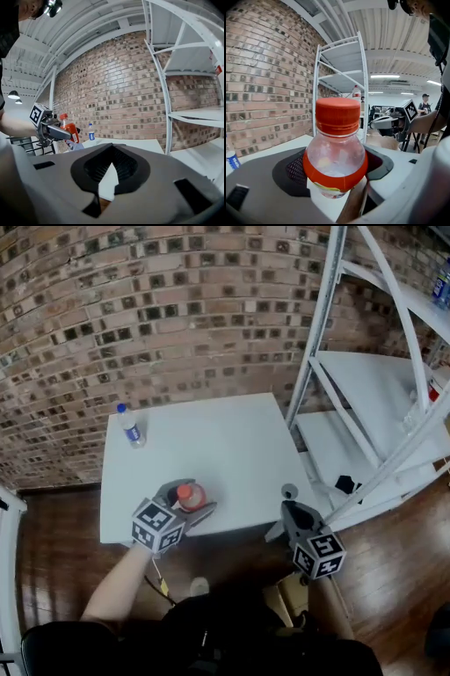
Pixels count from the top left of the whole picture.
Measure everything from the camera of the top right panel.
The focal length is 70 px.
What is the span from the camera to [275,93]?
15.89 inches

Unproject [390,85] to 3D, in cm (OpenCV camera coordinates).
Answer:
(338.5, -171.9, 347.6)

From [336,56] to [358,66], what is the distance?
1.543 ft

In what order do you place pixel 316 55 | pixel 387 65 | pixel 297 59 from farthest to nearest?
1. pixel 387 65
2. pixel 316 55
3. pixel 297 59

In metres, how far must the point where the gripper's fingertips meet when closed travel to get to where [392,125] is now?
0.210

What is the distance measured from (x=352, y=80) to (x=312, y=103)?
0.547 metres

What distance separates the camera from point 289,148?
0.428m

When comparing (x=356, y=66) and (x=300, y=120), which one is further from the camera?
(x=356, y=66)

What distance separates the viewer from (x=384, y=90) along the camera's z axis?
15.504 feet

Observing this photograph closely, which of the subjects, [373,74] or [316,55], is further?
[373,74]

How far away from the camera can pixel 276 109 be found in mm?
419

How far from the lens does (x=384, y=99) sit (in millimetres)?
4836

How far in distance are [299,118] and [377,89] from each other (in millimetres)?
5678

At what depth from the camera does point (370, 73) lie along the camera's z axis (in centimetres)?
305.3

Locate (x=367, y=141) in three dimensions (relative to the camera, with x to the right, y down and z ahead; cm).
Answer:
(95.6, 94.4, 195.9)

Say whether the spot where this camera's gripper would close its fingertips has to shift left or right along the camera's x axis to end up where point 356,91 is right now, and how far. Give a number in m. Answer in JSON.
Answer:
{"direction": "right", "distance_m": 0.215}

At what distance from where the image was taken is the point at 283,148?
406mm

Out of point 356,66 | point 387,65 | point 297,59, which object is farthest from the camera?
point 387,65

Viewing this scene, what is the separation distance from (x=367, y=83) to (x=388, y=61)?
2.759 metres

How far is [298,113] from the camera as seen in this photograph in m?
0.634

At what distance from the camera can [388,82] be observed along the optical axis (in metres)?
3.509

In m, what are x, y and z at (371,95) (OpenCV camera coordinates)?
(2.881, -1.440, 5.278)

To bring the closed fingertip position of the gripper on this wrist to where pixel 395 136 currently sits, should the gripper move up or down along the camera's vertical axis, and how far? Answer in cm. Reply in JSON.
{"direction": "down", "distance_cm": 4.7}

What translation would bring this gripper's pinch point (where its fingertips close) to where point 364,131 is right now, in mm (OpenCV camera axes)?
(234, 125, 455)

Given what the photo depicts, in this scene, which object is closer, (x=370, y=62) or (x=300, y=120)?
(x=300, y=120)

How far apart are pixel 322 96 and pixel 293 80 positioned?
500 millimetres

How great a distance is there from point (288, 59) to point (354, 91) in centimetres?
80.2
